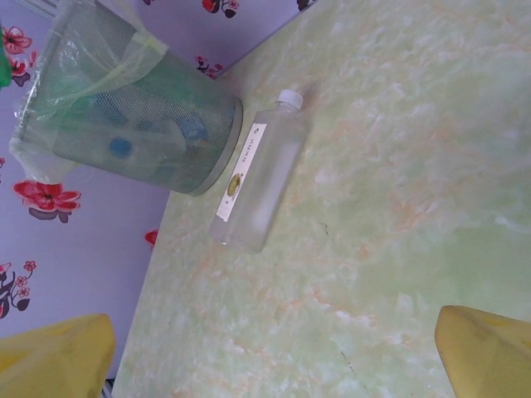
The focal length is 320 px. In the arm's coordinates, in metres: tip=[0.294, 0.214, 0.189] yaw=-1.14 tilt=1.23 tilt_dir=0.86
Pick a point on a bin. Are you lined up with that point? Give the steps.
Bin: pixel (124, 124)
Going straight down, the gripper lands at: (503, 367)
Gap right in the picture ≈ -0.301 m
Gap up in the picture ≈ 0.327 m
Picture right, in the arm's axes = (cos(yaw), sin(yaw)) = (cos(-1.14), sin(-1.14)) = (0.418, -0.909)
Picture up, in the arm's axes = (-sin(yaw), cos(yaw)) = (0.909, 0.418)
Move = gap right · picture right + gap up · picture up = -0.301 · (0.418, -0.909) + 0.327 · (0.909, 0.418) = (0.171, 0.410) m
Target = tip + move = (0.294, 0.214) + (0.171, 0.410) = (0.465, 0.624) m
Distance to move = √(0.171² + 0.410²) = 0.444 m
Lined up (within 0.02 m)? 0.444 ≥ 0.02, so no
